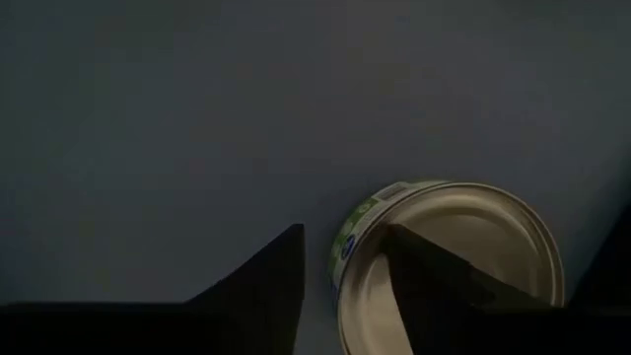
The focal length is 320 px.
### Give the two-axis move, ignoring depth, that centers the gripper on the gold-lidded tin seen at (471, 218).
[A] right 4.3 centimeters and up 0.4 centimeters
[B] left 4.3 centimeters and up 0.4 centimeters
A

